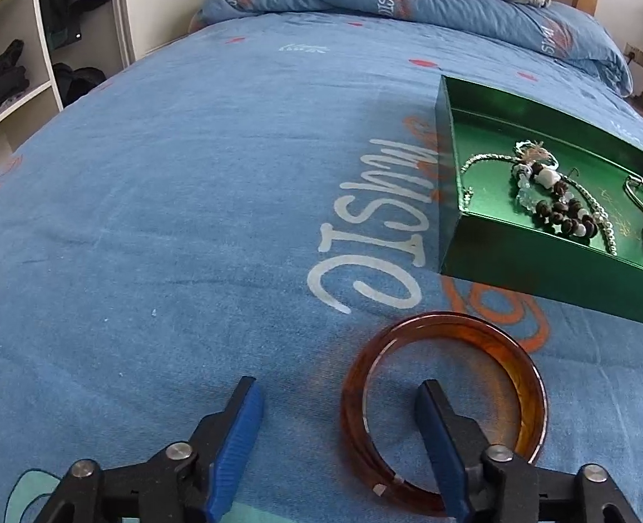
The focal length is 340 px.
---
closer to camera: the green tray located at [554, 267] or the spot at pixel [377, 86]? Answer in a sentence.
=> Of the two, the green tray located at [554, 267] and the spot at pixel [377, 86], the one nearest the camera is the green tray located at [554, 267].
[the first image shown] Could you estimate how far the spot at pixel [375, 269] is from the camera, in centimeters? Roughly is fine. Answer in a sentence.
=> The estimated depth of the spot at pixel [375, 269] from the camera is 15 cm.
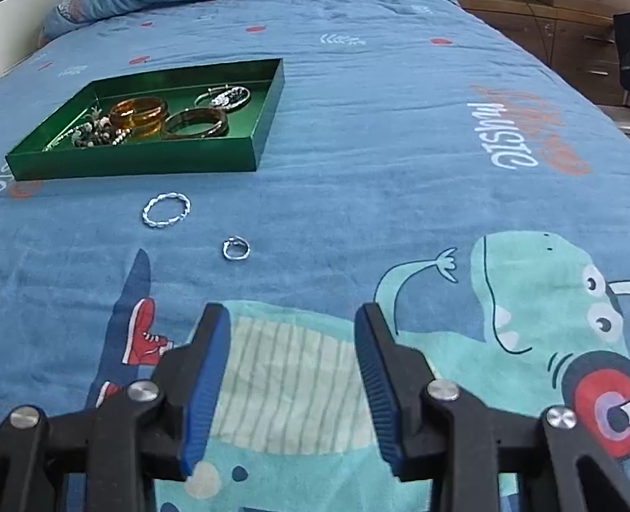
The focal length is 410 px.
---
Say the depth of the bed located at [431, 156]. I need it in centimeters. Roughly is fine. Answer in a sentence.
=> The bed located at [431, 156] appears at a camera distance of 35 cm.
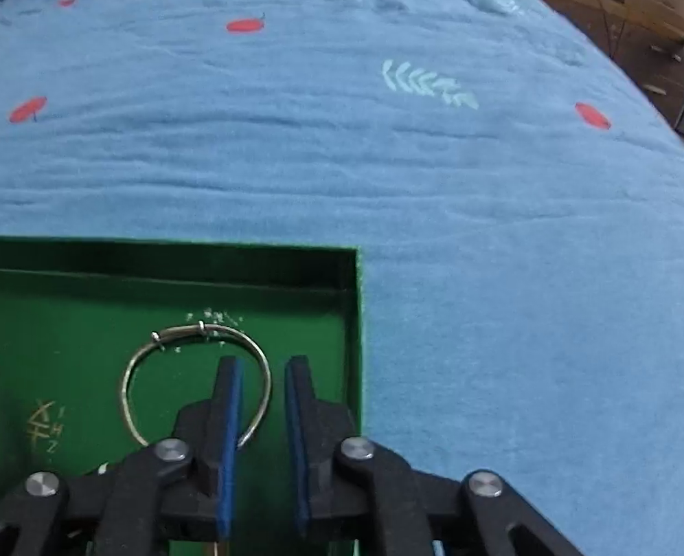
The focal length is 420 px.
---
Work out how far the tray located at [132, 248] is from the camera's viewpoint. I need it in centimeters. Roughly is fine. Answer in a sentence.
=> Looking through the camera, the tray located at [132, 248] is about 19 cm away.
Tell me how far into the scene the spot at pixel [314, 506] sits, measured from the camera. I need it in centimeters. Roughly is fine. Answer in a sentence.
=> From where the picture was taken, the spot at pixel [314, 506] is about 7 cm away.
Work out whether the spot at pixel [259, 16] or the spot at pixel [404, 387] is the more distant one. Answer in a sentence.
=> Of the spot at pixel [259, 16] and the spot at pixel [404, 387], the one with the larger depth is the spot at pixel [259, 16].
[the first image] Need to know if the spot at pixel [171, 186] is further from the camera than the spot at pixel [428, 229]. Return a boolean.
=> True
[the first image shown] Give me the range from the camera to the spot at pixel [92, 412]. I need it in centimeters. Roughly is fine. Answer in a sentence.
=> The spot at pixel [92, 412] has a depth from the camera of 11 cm.
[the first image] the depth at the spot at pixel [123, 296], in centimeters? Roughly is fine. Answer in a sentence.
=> The camera is separated from the spot at pixel [123, 296] by 14 cm.
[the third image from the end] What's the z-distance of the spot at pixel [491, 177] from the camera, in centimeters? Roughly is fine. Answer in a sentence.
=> The spot at pixel [491, 177] is at a depth of 20 cm.
